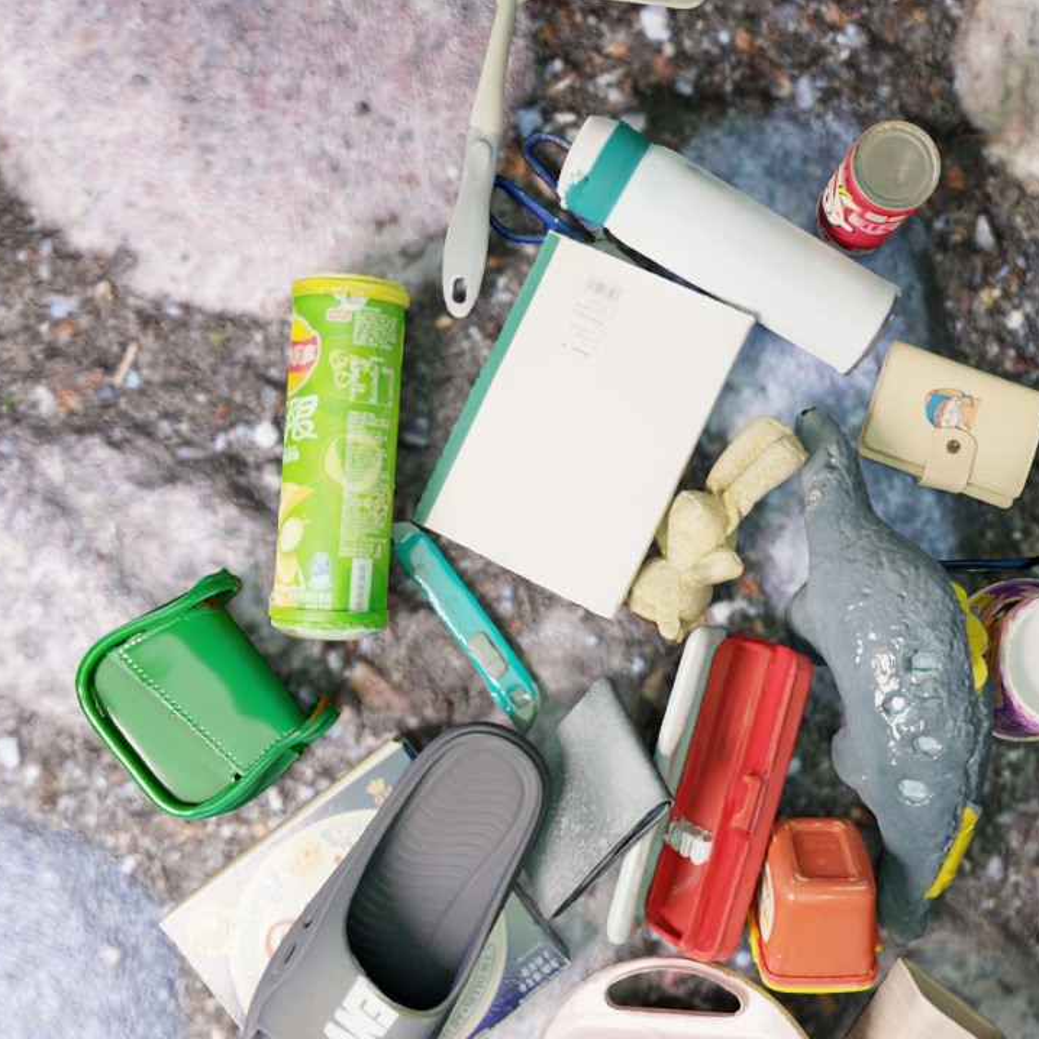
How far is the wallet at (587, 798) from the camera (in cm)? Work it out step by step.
Edges: (604, 678), (546, 917)
Physical span across the line of sight ~ 15.1 cm
Span in pixels = sqrt((604 - 546)**2 + (917 - 678)**2) = 246 px
Focal length ~ 1330 px
Depth = focal length * physical span / span in pixels = 1330 * 15.1 / 246 = 81.6 cm
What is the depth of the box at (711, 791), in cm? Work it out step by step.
Edges: (756, 636), (669, 944)
Physical span across the line of sight ~ 20.0 cm
Span in pixels = sqrt((756 - 669)**2 + (944 - 636)**2) = 320 px
Depth = focal length * physical span / span in pixels = 1330 * 20.0 / 320 = 83.1 cm
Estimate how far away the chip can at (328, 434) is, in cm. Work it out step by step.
Edges: (351, 273), (326, 640)
Physical span across the line of sight ~ 22.8 cm
Span in pixels = sqrt((351 - 326)**2 + (640 - 273)**2) = 368 px
Depth = focal length * physical span / span in pixels = 1330 * 22.8 / 368 = 82.4 cm
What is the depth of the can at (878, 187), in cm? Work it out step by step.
Edges: (919, 126), (836, 247)
Physical span across the line of sight ~ 9.1 cm
Span in pixels = sqrt((919 - 836)**2 + (247 - 126)**2) = 147 px
Depth = focal length * physical span / span in pixels = 1330 * 9.1 / 147 = 82.3 cm
